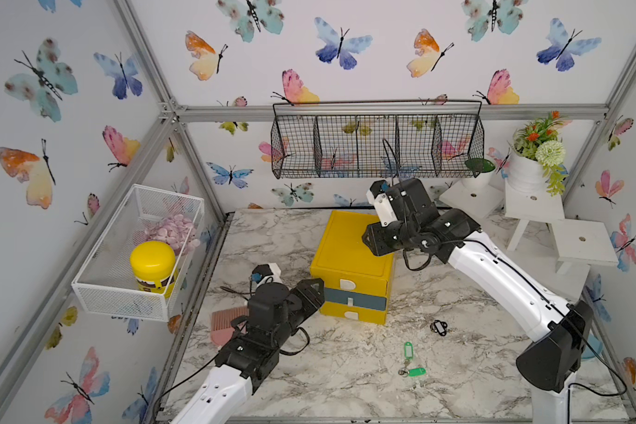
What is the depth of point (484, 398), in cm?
85.1
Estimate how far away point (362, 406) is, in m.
0.84
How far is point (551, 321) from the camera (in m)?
0.48
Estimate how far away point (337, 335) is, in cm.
95.1
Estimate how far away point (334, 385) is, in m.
0.87
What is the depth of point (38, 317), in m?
0.54
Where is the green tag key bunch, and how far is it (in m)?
(405, 372), 0.884 m
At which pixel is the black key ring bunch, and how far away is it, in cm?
(439, 326), 96.3 cm
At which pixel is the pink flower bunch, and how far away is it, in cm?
(176, 231), 70.1 cm
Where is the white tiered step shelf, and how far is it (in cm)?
(561, 252), 92.9 cm
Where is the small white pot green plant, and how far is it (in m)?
(480, 169), 1.038 m
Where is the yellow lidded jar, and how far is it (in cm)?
(152, 262), 64.6 cm
